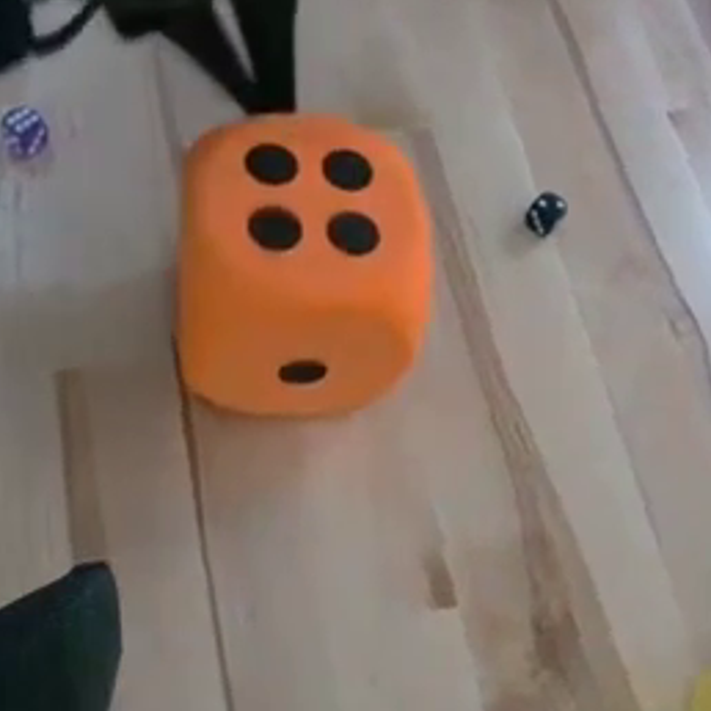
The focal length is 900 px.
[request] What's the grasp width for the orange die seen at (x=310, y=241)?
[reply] It's about 0.075 metres across.
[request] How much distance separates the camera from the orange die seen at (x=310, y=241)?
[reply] It's roughly 0.262 metres from the lens.
